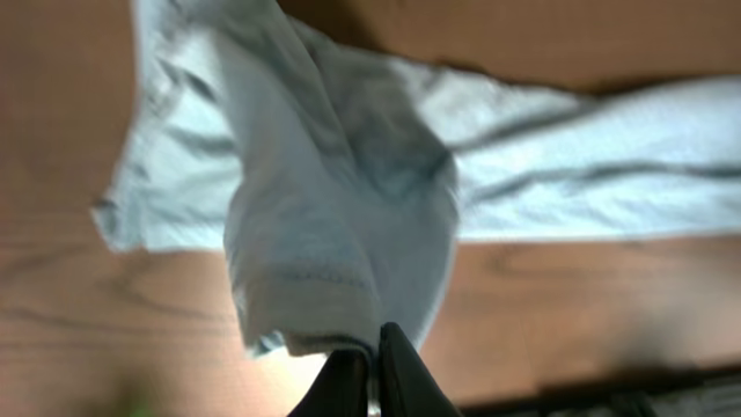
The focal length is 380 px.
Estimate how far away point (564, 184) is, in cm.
32.3
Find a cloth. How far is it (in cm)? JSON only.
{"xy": [376, 156], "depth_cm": 27.0}
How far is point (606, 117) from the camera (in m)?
0.312
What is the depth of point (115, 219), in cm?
26.3
